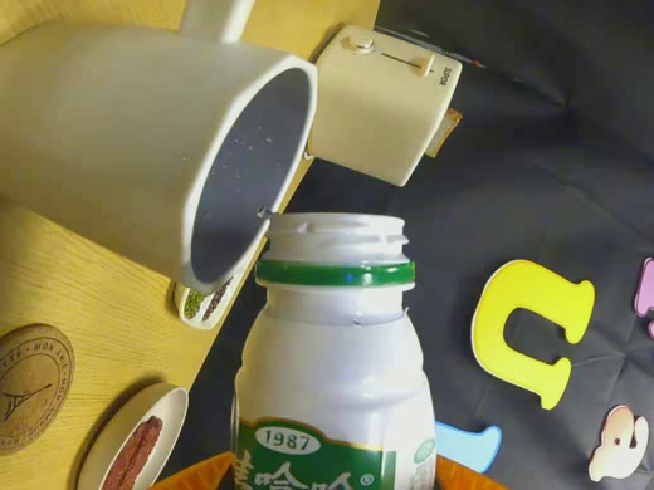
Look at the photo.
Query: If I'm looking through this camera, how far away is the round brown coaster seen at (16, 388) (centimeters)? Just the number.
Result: 16.0
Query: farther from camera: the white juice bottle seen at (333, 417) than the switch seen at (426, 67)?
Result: no
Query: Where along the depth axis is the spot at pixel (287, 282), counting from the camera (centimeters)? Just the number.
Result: 9.0
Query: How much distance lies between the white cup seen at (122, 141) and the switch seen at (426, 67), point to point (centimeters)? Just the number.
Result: 39.8
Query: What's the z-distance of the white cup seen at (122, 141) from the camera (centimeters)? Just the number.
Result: 7.1
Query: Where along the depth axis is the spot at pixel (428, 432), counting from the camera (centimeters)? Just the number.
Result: 9.2
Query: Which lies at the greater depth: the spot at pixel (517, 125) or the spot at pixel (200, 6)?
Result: spot at pixel (517, 125)
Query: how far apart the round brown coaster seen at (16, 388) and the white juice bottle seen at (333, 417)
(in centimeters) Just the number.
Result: 18.9
